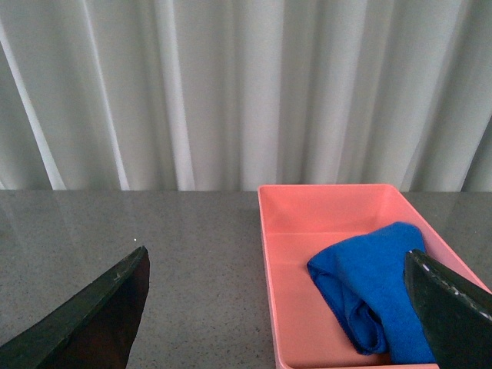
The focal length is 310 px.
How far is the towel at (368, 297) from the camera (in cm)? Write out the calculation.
Real span ≈ 15.7 cm
Edges: (363, 235), (374, 352)
Span in the image = √((374 − 363)² + (352 − 235)²) = 118 px
Depth = focal length × real span ÷ span in the image = 310 × 15.7 ÷ 118 = 41.2 cm
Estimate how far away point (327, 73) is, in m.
0.609
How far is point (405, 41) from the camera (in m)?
0.580
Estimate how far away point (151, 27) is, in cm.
58.0
